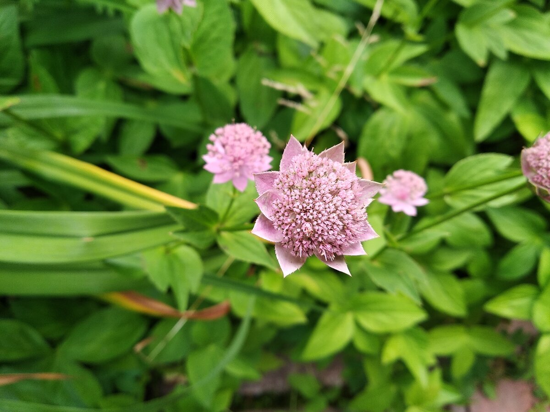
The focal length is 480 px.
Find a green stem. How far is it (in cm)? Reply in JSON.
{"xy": [461, 211], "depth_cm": 15.4}
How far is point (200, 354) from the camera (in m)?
0.207
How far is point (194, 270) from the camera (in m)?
0.162
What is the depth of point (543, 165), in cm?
13.6
